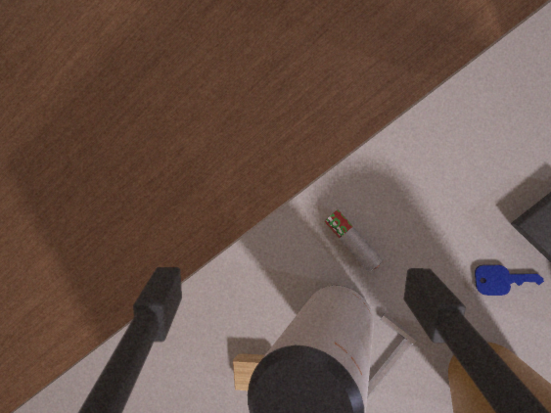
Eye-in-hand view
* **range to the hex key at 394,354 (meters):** 0.272
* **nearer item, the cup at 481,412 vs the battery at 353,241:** cup
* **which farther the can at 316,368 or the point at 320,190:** point at 320,190
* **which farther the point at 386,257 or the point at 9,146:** point at 9,146
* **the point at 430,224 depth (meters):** 0.269
